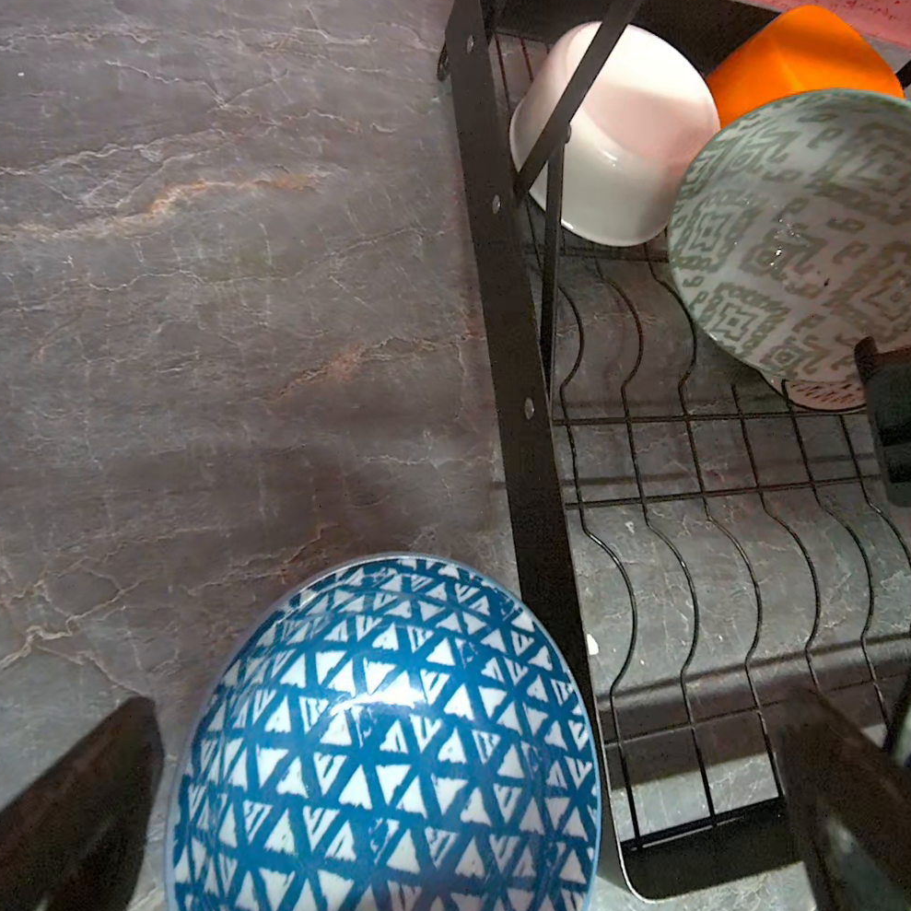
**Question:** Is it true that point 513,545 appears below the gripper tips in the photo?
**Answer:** No.

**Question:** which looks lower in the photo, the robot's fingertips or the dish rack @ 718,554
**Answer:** The robot's fingertips.

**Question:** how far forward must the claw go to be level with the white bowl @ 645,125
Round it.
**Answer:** 0.27 m.

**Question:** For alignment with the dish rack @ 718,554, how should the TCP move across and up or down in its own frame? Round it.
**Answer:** Right by 0.13 m, then down by 0.13 m.

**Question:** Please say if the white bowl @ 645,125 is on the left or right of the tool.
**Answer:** Right.

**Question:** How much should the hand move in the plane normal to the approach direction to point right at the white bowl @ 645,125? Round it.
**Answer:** Right by 0.09 m, then up by 0.05 m.

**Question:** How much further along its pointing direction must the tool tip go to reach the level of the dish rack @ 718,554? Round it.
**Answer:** 0.18 m.

